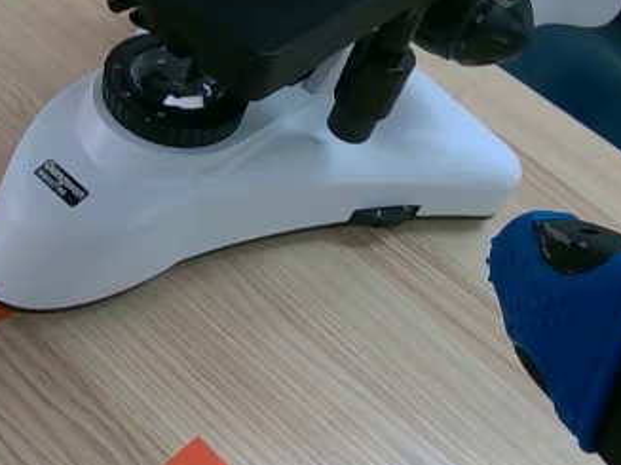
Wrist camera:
> Answer this for the image: pixel column 137, row 185 closer to the camera than pixel column 559, row 2? Answer yes or no.
yes
> How much is the distance from pixel column 540, row 67 to pixel column 73, row 128?
40.8 inches
> I'm trying to tell which is farther from the camera, pixel column 73, row 128 or pixel column 424, row 397.
pixel column 424, row 397
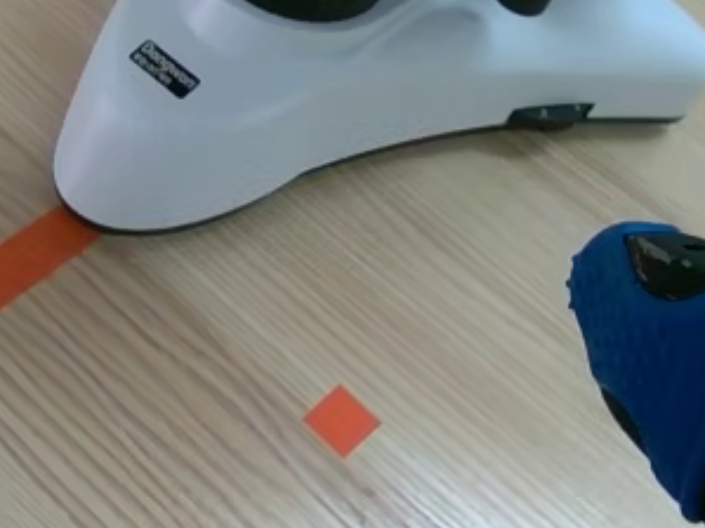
> Answer this for the image: pixel column 666, row 399 closer to the camera than pixel column 680, row 86? Answer yes or no.
yes
> How much is the distance from pixel column 680, row 86 to pixel column 456, row 116?
4.5 inches
> I'm trying to tell which is farther from the camera, pixel column 338, row 375 or pixel column 444, row 218.
pixel column 444, row 218
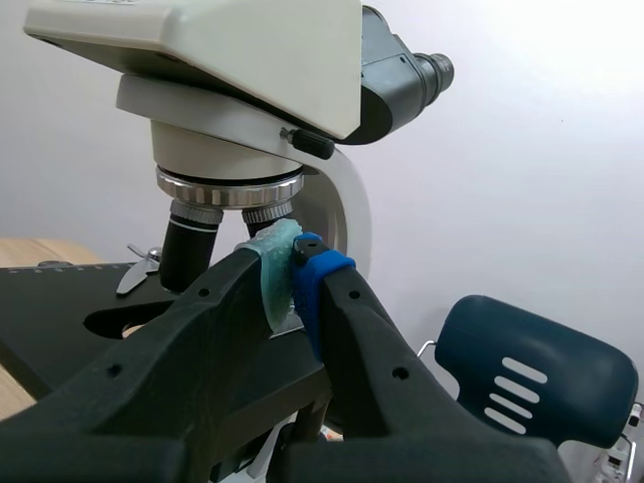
> Answer this for the image: pixel column 315, row 268 closer to the camera than pixel column 229, row 193? Answer yes or no.
yes
> How much is the distance from pixel column 624, row 128 to pixel column 605, row 27?
10.3 inches
> I'm trying to tell which is farther from the camera, pixel column 605, row 27 or pixel column 221, row 304.
pixel column 605, row 27
